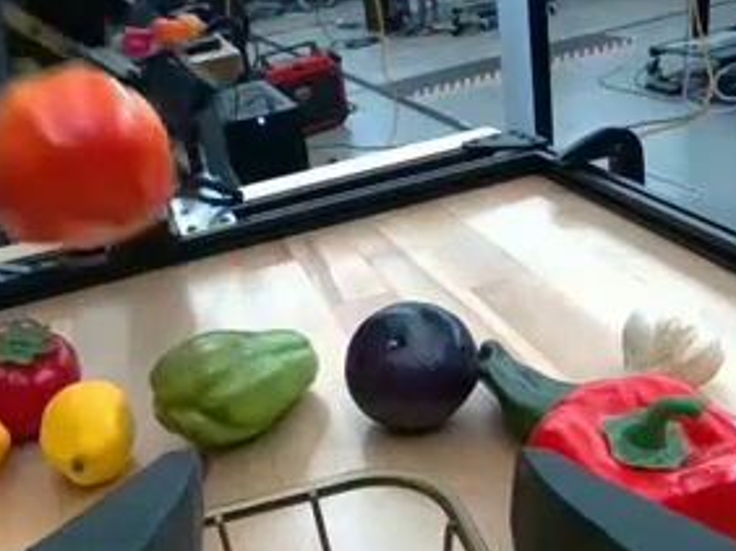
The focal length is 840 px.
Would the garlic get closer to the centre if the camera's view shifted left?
No.
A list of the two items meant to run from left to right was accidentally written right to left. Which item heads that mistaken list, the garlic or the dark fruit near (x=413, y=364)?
The garlic.
